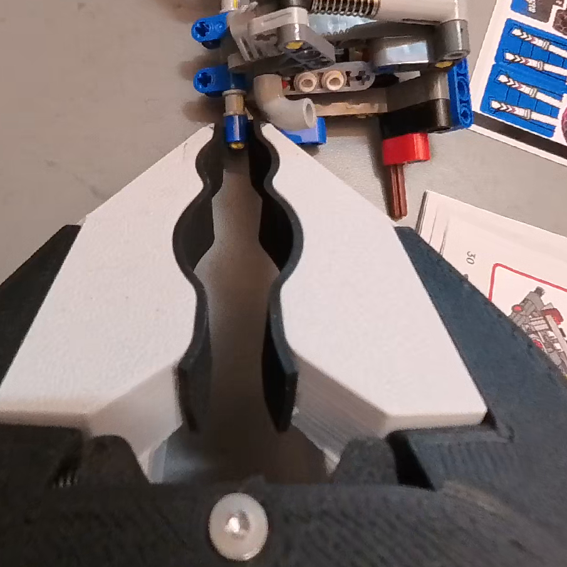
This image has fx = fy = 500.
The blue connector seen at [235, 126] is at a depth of 5.5 in.
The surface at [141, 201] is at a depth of 3.8 in.
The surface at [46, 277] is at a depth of 3.2 in.
